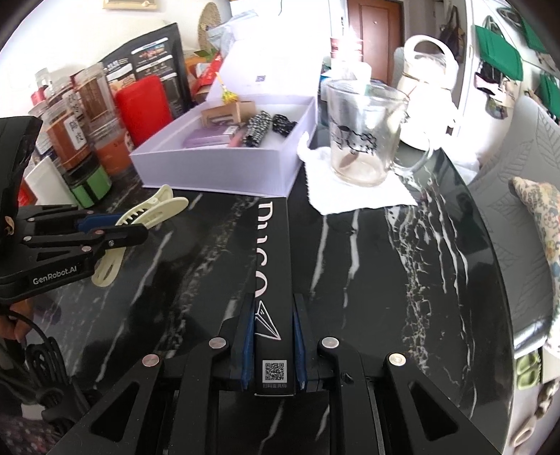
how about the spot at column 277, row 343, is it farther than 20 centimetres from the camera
no

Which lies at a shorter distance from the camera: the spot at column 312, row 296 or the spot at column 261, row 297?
the spot at column 261, row 297

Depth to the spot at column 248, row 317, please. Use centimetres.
approximately 9.0 centimetres

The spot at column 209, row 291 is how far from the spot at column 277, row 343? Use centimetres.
approximately 9.8 centimetres

